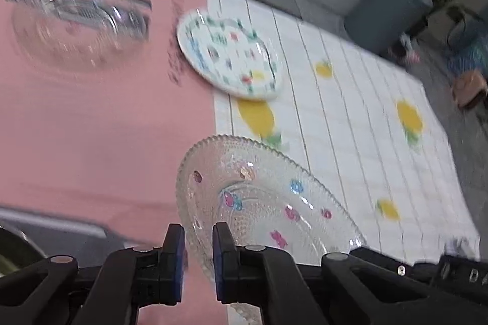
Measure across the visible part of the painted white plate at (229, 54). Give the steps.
Physical size ≈ 14.9 cm
Edge pixels: (179, 20), (281, 89)
Size in the image = sqrt((281 - 179)^2 + (89 - 20)^2) = 123 px
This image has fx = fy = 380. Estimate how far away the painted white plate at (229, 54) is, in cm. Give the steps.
Depth = focal length * physical size / size in the image = 380 * 14.9 / 123 = 46.0 cm
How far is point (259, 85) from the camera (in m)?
0.44
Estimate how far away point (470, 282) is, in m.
0.14
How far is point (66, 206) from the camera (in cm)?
27.8
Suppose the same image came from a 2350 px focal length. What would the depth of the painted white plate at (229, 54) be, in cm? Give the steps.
Depth = focal length * physical size / size in the image = 2350 * 14.9 / 123 = 284.7 cm
